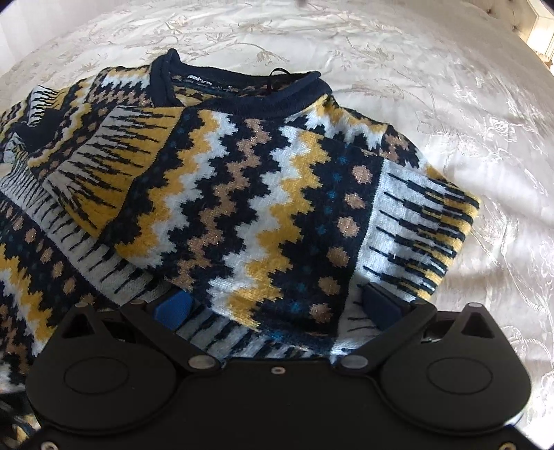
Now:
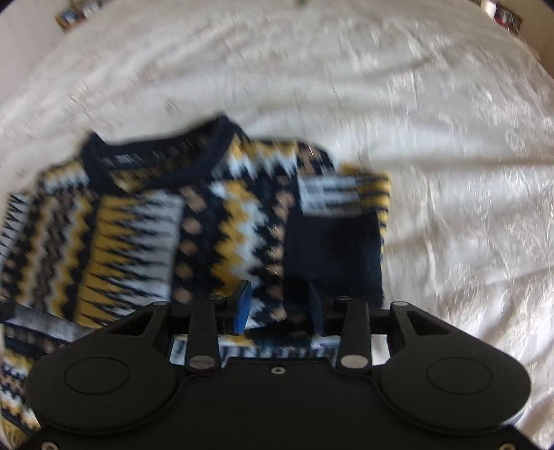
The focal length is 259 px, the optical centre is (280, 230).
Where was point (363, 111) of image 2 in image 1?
[458, 130]
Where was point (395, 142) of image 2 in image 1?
[482, 171]
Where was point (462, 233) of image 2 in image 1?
[525, 292]
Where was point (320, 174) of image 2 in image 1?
[403, 164]
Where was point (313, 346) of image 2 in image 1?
[329, 357]
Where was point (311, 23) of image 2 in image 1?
[421, 44]
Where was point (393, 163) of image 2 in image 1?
[477, 191]
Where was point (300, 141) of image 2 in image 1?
[390, 125]
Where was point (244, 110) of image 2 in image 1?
[338, 82]
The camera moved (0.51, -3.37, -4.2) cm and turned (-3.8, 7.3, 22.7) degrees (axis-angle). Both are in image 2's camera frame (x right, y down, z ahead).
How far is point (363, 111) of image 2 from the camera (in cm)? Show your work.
Same point in image 1: (458, 130)
Lens distortion: too large to triangulate
Estimated depth ~ 23.4 cm
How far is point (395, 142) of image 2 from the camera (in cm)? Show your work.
Same point in image 1: (482, 171)
Lens distortion: too large to triangulate
Estimated depth ~ 21.6 cm
